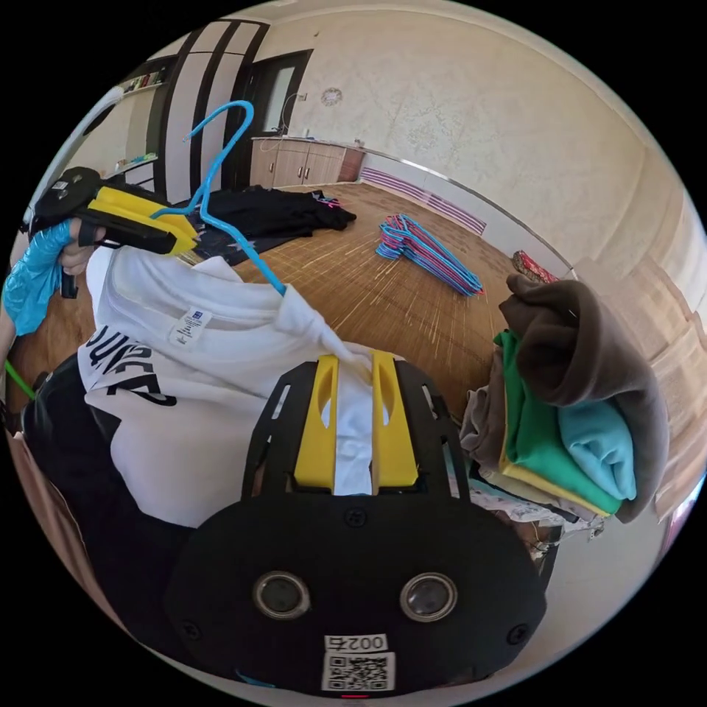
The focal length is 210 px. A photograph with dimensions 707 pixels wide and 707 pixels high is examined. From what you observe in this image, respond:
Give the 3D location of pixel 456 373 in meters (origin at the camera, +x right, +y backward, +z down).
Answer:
(0.217, -0.420, 0.033)

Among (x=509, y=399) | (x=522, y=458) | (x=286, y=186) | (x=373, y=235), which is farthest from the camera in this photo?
(x=286, y=186)

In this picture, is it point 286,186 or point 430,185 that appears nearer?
point 286,186

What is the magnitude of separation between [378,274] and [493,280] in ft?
2.674

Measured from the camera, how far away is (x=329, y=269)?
1.663 ft

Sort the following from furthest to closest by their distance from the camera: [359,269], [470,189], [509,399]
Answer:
[470,189], [359,269], [509,399]

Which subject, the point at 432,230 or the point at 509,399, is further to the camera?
the point at 432,230

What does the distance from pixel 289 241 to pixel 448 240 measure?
42.71 inches

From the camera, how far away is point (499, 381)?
289mm

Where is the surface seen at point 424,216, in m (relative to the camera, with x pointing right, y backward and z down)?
(0.580, -1.473, -1.201)

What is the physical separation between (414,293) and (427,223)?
3.787 ft

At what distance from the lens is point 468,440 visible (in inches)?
12.30

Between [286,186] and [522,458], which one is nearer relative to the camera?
[522,458]

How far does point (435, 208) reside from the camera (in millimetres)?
1776

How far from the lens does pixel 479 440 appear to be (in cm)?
25.3

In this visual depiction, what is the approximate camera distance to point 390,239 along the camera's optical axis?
59.5 centimetres

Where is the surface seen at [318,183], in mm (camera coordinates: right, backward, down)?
(-391, -1678, -1800)

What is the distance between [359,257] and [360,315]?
0.928 feet

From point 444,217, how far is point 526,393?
2.323m

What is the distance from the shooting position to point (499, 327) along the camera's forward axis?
62.6cm

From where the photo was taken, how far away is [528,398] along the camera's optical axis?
0.184 metres

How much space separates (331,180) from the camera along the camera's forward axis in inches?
63.94

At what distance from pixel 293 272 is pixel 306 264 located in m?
0.060
